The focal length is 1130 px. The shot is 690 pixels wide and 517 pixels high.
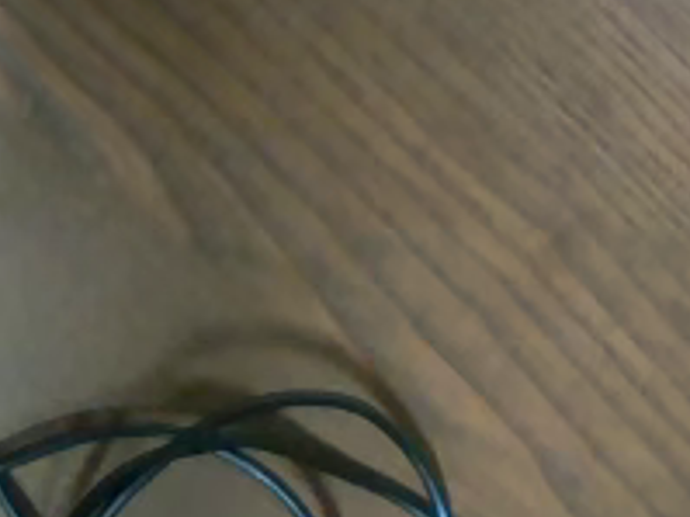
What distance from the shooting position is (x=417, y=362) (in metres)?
0.356

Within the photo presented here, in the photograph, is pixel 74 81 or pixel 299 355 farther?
pixel 299 355

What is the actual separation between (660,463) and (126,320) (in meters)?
0.180

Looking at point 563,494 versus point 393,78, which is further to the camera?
point 563,494

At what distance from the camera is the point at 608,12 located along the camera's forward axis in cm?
37.7

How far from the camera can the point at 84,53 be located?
311mm

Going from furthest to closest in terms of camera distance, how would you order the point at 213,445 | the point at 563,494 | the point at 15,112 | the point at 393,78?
the point at 563,494, the point at 393,78, the point at 213,445, the point at 15,112

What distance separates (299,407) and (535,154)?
0.106 meters

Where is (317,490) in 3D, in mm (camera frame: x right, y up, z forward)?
(-9, -70, 345)

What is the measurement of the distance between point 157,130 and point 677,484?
0.203 meters

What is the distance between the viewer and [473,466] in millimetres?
365

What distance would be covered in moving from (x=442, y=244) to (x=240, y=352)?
2.76 inches

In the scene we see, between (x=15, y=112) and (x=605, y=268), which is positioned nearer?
(x=15, y=112)

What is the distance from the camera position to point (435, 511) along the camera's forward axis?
0.357m

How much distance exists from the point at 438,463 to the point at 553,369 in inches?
1.84

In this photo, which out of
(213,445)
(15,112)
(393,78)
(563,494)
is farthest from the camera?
(563,494)

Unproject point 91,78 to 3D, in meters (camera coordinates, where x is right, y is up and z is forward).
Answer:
(-0.071, 0.051, 0.312)

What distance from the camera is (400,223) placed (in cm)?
35.2

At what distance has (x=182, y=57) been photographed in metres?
0.322

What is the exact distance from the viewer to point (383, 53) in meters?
0.347

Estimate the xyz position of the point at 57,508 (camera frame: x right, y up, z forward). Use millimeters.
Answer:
(-81, -72, 312)

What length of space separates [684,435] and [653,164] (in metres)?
0.087

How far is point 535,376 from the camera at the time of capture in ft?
1.221
